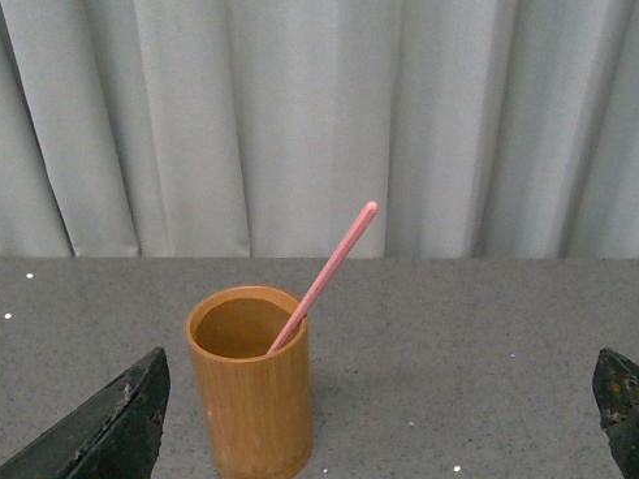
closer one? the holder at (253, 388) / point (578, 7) The holder at (253, 388)
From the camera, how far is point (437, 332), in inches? 20.7 inches
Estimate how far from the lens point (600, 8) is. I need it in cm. 51.9 centimetres
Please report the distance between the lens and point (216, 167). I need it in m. 0.587 metres
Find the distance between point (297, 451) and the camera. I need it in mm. 377 millimetres
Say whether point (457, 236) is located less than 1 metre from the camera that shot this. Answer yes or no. Yes
